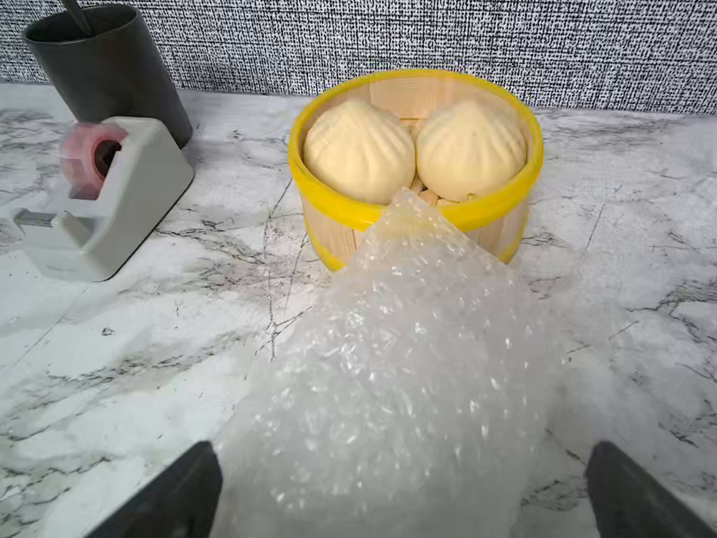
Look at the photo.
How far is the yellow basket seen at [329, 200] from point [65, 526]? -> About 17.9 cm.
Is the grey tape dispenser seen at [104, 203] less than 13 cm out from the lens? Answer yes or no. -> No.
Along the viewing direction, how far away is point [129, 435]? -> It's about 20.4 cm away.
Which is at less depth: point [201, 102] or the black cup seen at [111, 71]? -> The black cup seen at [111, 71], it seems.
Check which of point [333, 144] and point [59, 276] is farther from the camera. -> Point [59, 276] is more distant.
